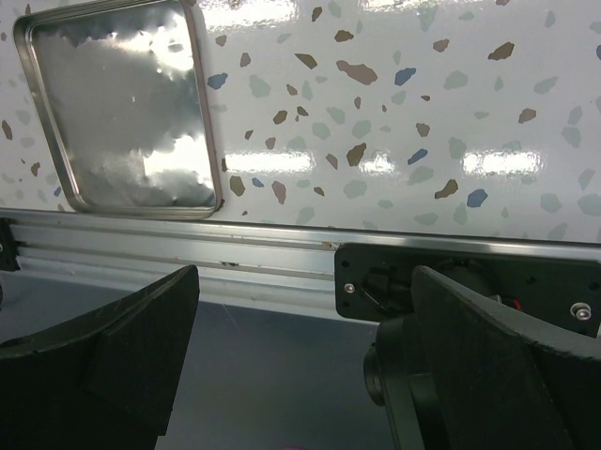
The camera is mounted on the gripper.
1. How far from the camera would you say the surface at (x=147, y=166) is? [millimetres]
352 millimetres
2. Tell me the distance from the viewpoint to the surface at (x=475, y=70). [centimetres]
24.4 centimetres
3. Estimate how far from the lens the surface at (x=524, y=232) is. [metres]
0.272 metres
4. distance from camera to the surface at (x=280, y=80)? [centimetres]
28.5 centimetres
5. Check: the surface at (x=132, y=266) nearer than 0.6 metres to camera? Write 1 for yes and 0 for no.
1
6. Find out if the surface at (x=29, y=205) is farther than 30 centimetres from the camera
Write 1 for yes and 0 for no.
1
